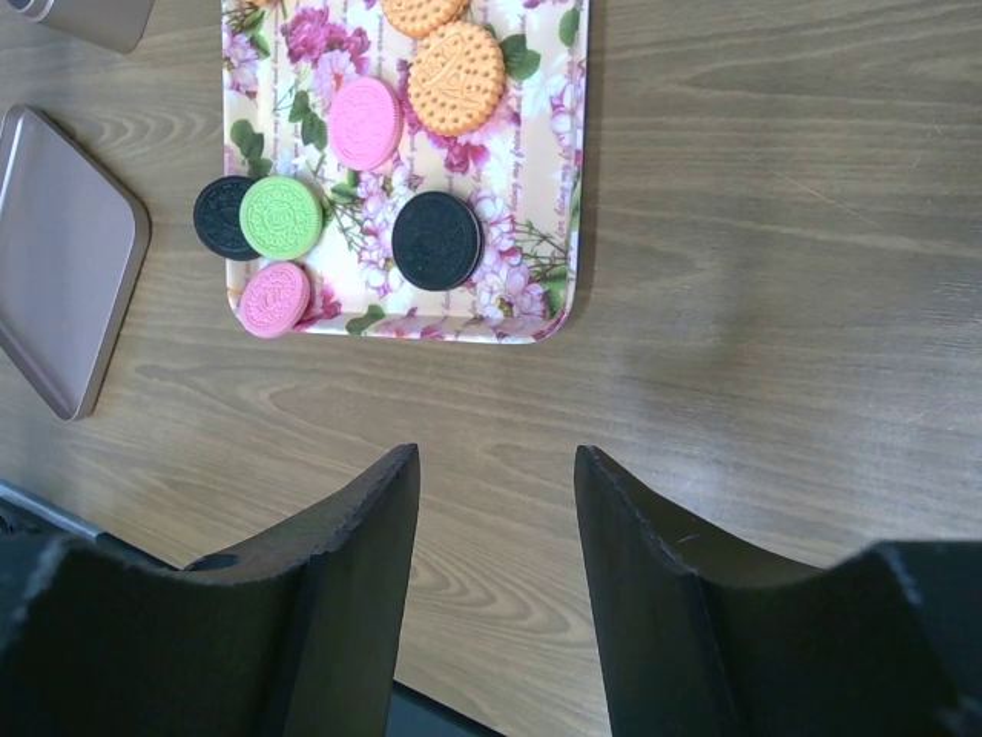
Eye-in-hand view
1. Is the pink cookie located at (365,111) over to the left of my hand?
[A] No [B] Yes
[B] Yes
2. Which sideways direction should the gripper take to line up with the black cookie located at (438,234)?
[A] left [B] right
[A] left
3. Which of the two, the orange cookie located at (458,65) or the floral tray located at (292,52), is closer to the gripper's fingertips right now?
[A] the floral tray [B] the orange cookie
[B] the orange cookie
